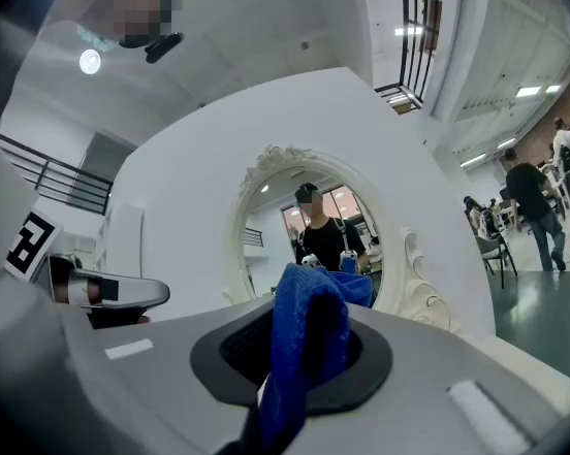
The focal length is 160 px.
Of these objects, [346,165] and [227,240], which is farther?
[227,240]

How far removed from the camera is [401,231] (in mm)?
331

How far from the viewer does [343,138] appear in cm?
47.3

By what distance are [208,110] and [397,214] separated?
1.36 meters

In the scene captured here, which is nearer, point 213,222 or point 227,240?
point 227,240

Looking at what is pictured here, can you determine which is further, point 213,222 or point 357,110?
point 213,222

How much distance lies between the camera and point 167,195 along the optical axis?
2.883 ft

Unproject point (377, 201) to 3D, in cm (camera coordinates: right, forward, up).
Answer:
(24.1, 36.6, 6.6)

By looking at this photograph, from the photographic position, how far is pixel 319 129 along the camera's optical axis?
1.701 ft

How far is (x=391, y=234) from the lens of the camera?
0.35m

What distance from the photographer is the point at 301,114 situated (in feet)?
1.88

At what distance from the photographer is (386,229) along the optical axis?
0.36 m

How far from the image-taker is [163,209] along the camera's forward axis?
0.87 m

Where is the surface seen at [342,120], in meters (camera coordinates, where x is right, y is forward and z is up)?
(0.214, 0.493, 0.407)

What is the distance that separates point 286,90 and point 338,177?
62.5cm

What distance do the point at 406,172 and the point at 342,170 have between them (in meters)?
0.20

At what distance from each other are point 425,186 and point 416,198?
0.06 meters

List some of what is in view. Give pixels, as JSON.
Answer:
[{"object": "blue fuzzy cloth", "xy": [310, 332]}]
